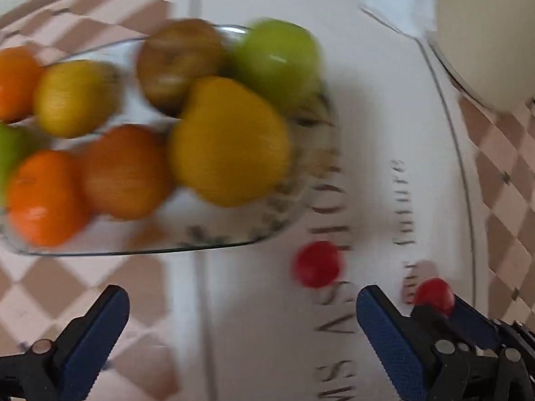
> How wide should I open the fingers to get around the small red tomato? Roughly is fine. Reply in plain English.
My estimate is 3 centimeters.
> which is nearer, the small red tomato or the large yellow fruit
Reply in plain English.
The closer one is the large yellow fruit.
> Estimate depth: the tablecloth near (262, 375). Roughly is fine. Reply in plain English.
17 centimeters, roughly.
